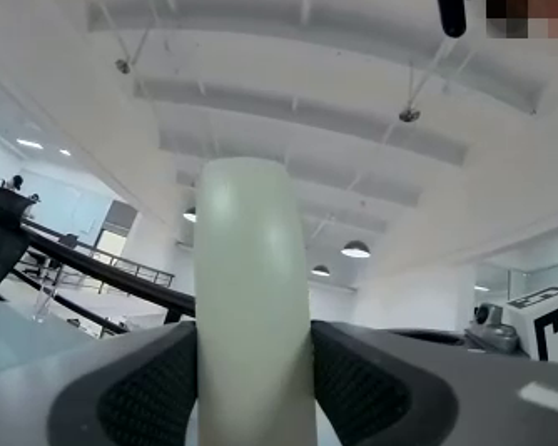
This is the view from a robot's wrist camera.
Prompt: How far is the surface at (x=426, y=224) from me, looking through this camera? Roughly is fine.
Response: 4.61 m

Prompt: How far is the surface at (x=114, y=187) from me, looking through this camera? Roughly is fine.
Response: 4.35 m

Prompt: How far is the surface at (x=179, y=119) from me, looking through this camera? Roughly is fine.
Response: 4.27 m

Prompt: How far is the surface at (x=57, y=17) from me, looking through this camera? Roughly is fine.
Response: 1.80 m

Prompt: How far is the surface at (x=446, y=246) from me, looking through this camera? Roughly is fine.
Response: 3.92 m

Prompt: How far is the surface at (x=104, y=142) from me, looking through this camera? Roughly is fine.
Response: 3.50 m

